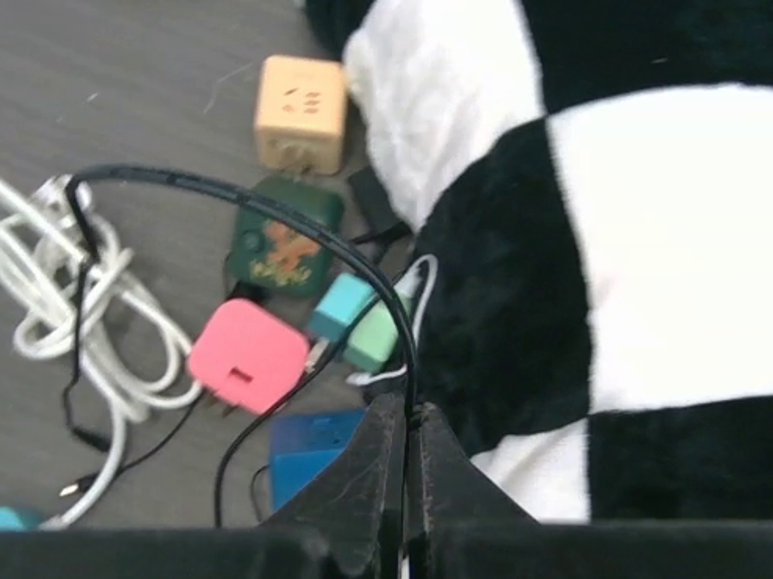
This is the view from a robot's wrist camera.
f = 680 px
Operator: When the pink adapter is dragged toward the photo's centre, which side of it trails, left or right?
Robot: left
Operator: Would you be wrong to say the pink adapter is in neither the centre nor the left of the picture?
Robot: yes
